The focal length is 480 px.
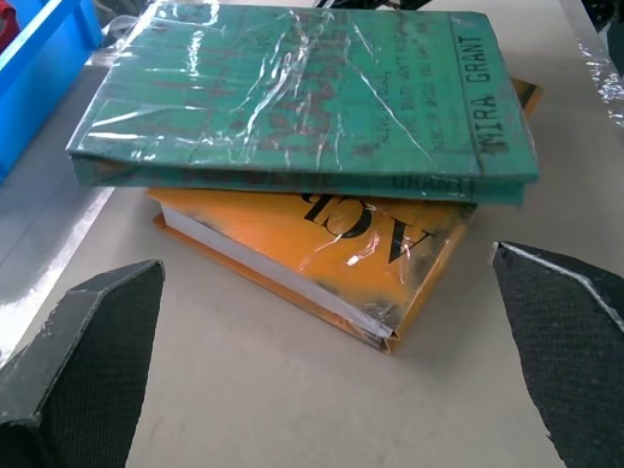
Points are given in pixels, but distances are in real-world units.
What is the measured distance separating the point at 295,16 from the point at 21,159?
8.65 inches

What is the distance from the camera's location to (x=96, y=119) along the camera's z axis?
0.890ft

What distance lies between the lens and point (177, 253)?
0.263 m

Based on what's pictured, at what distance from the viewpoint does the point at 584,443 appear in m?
0.071

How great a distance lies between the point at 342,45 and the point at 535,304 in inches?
10.76

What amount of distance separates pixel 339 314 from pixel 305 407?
4.6 cm

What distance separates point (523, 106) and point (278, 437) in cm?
26.7

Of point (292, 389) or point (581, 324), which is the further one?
point (292, 389)

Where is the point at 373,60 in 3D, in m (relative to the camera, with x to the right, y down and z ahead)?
(0.039, -0.110, 0.307)

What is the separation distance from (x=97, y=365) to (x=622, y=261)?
0.284 m

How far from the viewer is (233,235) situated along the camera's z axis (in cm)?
24.0

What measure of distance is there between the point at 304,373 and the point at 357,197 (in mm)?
97

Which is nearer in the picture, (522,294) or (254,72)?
(522,294)

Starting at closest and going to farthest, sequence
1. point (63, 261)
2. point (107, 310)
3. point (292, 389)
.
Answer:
point (107, 310), point (292, 389), point (63, 261)

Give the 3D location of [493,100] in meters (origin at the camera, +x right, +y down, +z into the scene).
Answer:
(0.104, -0.077, 0.279)

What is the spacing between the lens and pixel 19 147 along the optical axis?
31.9 centimetres

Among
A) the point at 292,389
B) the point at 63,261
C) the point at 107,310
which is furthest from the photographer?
the point at 63,261

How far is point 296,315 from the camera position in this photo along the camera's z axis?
0.237 meters

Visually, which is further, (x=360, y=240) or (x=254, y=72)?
(x=254, y=72)

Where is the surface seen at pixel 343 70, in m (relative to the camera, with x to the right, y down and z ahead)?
(0.019, -0.103, 0.302)

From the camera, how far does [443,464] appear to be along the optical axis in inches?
7.51

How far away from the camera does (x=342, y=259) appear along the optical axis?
23.0 centimetres

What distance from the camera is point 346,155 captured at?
0.817ft
